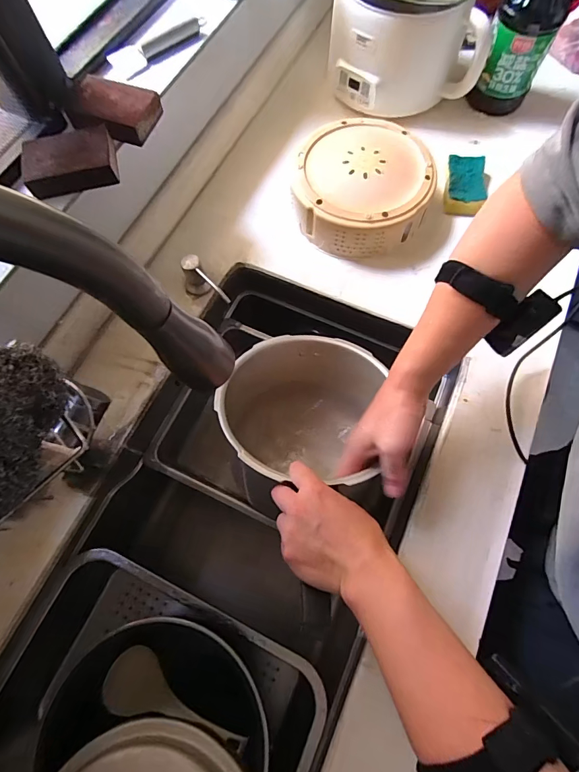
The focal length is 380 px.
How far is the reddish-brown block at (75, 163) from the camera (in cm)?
43.2
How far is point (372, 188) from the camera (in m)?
0.535
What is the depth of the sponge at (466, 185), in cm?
59.7
